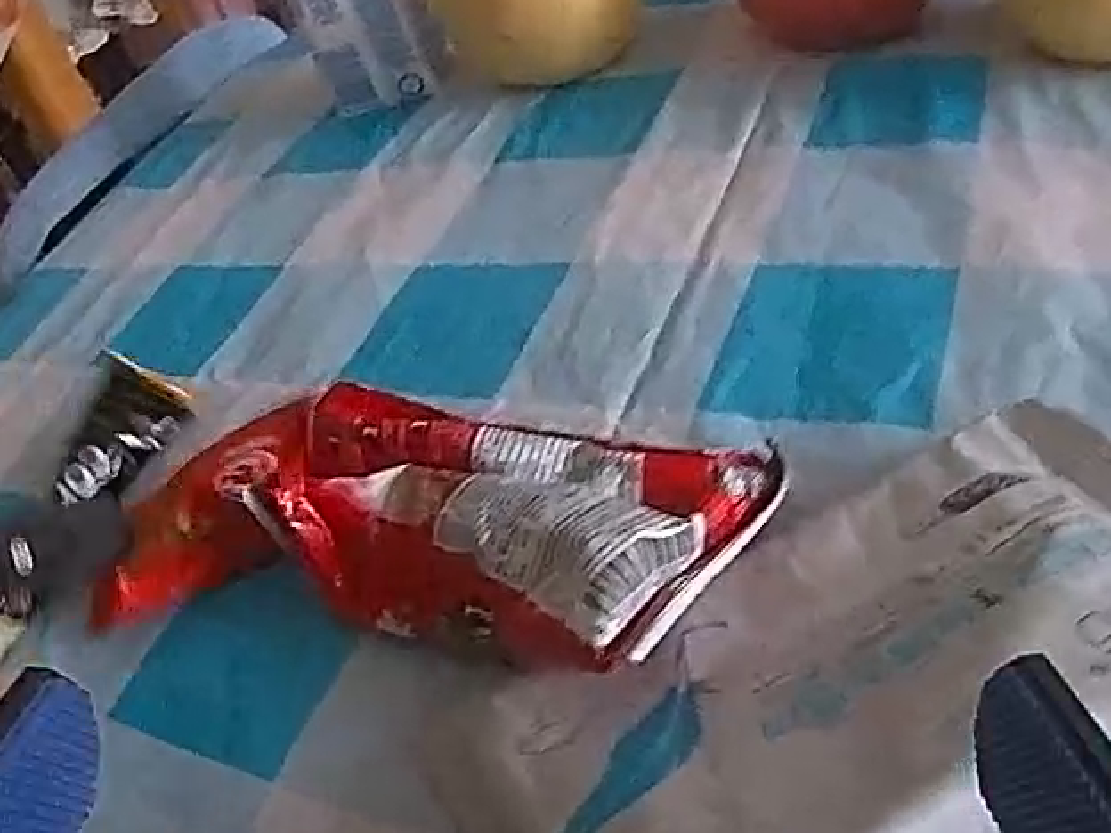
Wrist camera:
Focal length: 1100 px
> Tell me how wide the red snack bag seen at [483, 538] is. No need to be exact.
Probably around 5 centimeters.
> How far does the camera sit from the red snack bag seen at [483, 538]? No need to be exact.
It's about 20 centimeters away.
